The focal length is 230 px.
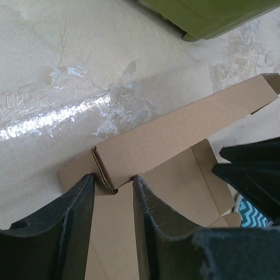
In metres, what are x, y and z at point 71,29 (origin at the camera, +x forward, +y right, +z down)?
(0.264, -0.082, -0.131)

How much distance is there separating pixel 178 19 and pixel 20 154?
26.5cm

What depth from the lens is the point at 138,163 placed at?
0.479ft

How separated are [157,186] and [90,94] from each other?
0.149m

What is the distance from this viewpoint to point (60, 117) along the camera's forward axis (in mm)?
249

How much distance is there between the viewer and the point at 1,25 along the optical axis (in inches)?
8.81

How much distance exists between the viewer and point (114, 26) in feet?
0.971

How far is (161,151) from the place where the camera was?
15.6cm

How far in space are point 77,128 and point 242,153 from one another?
197 millimetres

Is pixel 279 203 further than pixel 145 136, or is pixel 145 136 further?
pixel 279 203

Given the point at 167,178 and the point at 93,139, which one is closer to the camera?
the point at 93,139

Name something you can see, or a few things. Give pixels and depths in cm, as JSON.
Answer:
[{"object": "box", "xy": [168, 137], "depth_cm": 16.1}]

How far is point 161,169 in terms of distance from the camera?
0.319m

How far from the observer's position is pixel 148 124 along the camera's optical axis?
0.517ft

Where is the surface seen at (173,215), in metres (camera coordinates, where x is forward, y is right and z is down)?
(0.083, 0.012, 0.027)

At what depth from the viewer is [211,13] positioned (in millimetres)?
285

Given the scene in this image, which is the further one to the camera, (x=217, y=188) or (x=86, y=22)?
(x=217, y=188)

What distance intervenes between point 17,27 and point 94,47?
0.087 m
